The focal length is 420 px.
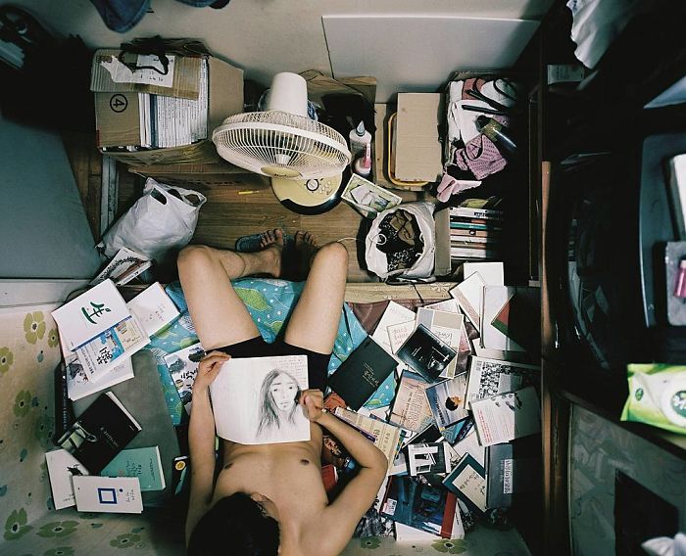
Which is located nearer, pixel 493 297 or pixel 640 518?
pixel 640 518

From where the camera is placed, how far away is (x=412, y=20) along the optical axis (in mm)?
1522

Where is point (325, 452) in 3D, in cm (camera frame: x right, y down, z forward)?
(-8, 77, 184)

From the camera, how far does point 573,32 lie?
1.22 metres

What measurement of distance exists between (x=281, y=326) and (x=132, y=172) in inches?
48.1

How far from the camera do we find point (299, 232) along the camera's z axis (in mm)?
2227

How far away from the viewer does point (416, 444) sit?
1.84 metres

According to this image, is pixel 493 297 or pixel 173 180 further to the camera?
pixel 173 180

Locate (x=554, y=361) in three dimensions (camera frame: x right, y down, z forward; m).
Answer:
(0.75, 0.30, 1.48)

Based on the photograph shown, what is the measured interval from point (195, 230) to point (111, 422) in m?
1.03

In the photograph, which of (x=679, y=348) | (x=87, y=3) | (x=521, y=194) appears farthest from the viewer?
(x=521, y=194)

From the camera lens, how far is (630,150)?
103 centimetres

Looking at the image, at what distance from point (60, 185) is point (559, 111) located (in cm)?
227

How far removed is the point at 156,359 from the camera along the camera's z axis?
5.82 feet

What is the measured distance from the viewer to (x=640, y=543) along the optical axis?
3.48 feet

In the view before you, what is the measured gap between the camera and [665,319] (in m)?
0.94

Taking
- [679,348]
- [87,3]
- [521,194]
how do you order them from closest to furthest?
[679,348] < [87,3] < [521,194]

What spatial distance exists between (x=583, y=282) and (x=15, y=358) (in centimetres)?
201

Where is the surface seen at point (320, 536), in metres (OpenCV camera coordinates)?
(-0.08, 0.91, 1.45)

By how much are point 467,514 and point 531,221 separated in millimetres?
1279

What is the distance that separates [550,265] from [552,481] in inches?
30.9

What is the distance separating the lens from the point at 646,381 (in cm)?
94

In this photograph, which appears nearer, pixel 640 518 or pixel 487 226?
pixel 640 518
